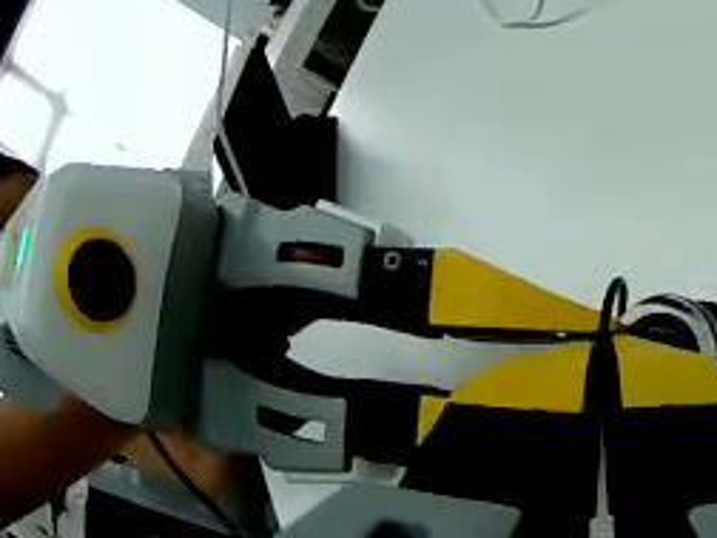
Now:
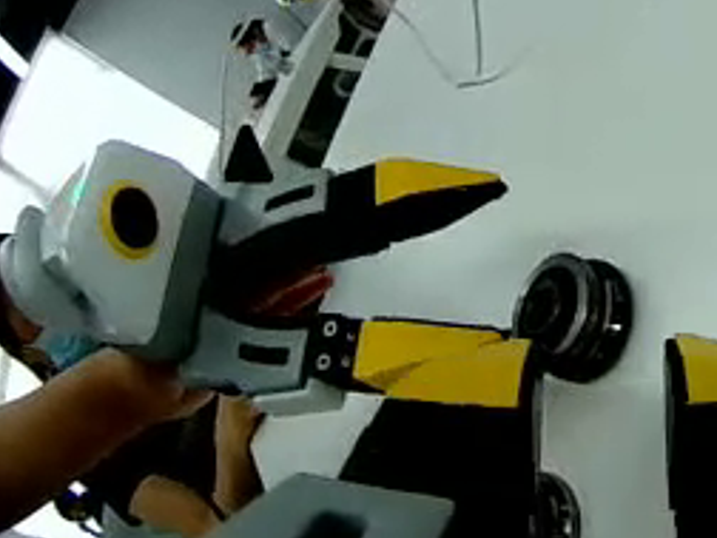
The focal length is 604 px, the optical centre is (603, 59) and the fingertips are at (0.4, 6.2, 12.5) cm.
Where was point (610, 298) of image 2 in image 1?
out of view
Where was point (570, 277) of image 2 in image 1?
[687, 328]
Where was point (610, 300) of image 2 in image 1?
out of view
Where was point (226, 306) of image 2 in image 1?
[235, 355]
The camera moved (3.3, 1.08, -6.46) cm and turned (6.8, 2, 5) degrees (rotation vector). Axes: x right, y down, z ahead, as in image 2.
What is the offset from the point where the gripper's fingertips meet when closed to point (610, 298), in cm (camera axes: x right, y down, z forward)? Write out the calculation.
Same point in image 1: out of view, so can't triangulate
Estimated depth ≈ 17.7 cm
Right of the camera ≈ 0.2 cm
Down from the camera ≈ 7.4 cm
Offset = (right, down, depth) - fingertips = (0.2, 7.4, 17.7) - (0.4, 6.2, 12.5) = (-0.2, 1.2, 5.2) cm
Would closing now pinch that exact spot? no
